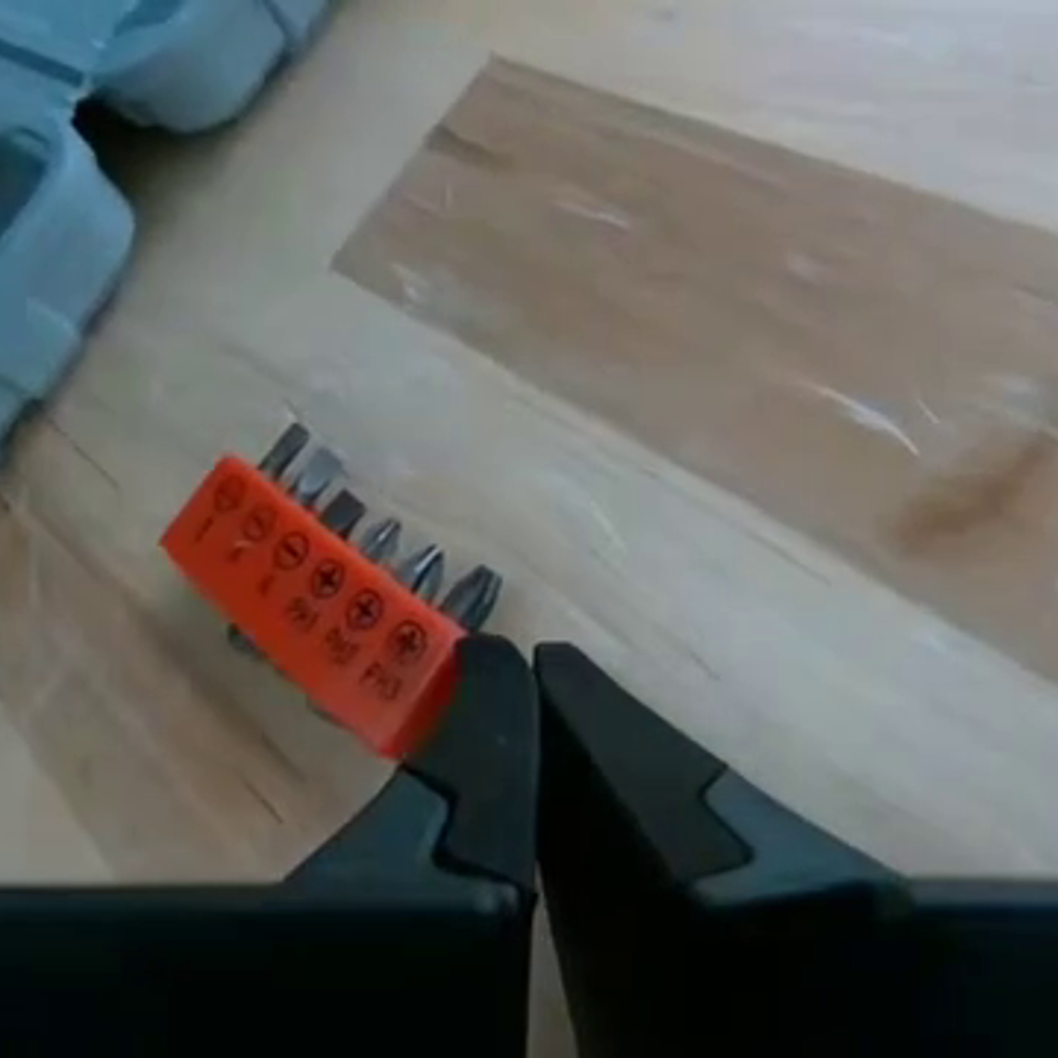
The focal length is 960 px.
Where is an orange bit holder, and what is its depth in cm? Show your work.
Position in the image: (348, 633)
Edges: (274, 660), (357, 553)
Apparent span = √((357 - 274)² + (660 - 553)²) = 135 px
Physical span ≈ 1.7 cm
Depth = focal length × physical span / apparent span = 960 × 1.7 / 135 = 12.1 cm
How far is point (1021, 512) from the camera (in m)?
0.10
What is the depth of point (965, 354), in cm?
10.3
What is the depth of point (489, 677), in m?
0.09
